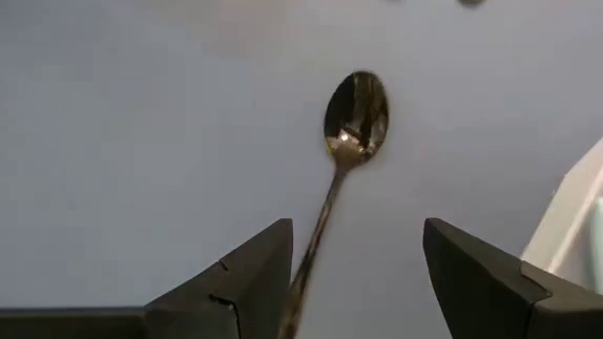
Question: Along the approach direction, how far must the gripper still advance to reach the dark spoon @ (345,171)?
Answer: The dark spoon @ (345,171): 99 mm.

